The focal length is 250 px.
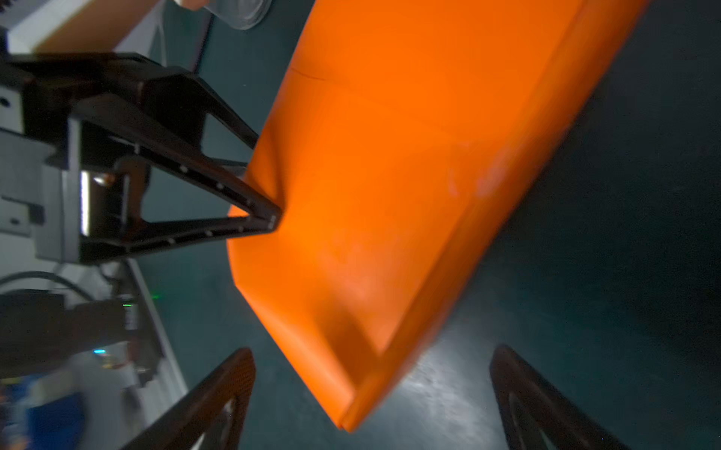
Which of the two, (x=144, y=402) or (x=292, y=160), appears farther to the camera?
(x=144, y=402)

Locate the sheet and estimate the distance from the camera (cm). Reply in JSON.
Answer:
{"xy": [409, 175], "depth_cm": 9.9}

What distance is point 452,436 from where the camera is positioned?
16.1cm

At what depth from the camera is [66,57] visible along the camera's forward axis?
0.340 ft

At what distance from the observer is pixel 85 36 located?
10.2 cm

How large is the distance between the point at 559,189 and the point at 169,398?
1.590ft

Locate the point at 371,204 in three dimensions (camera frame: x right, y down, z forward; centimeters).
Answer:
(0.3, -0.7, 10.7)

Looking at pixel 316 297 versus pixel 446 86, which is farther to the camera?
pixel 316 297

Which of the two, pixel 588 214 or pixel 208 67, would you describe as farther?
pixel 208 67

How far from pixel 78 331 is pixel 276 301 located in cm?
39.6

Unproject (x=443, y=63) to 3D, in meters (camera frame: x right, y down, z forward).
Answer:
(0.029, -0.055, 0.094)

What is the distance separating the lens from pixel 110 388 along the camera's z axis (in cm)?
44.2

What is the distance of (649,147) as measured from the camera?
0.127m

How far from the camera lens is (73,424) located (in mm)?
510

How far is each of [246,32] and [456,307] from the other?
36.9 cm

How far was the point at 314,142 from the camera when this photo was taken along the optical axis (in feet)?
0.424

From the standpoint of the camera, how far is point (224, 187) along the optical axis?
0.415 feet

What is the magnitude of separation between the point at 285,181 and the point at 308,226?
0.031 m
